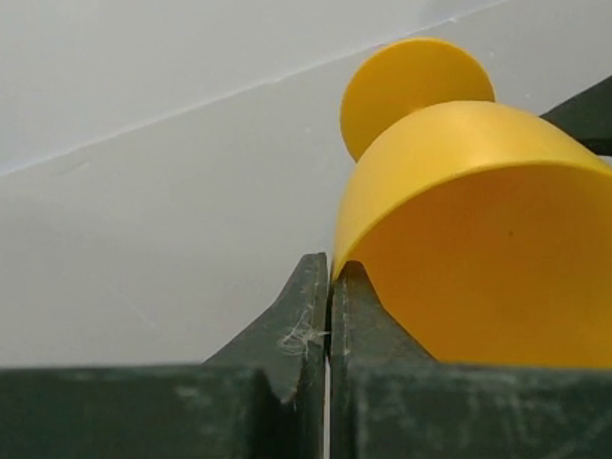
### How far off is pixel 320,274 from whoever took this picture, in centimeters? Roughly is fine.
13 cm

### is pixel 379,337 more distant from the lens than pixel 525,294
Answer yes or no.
No

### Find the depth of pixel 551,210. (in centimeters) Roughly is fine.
16 cm

